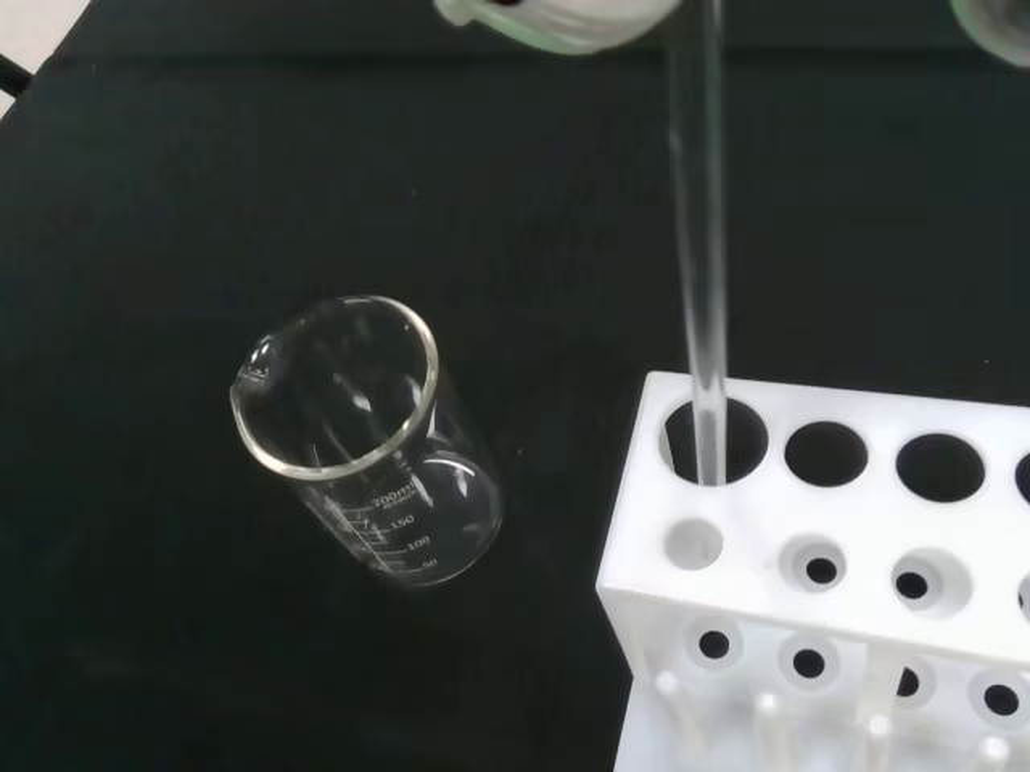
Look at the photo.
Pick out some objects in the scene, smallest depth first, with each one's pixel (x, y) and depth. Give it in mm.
1. white test tube rack: [770, 620], 252 mm
2. clear glass beaker: [350, 402], 362 mm

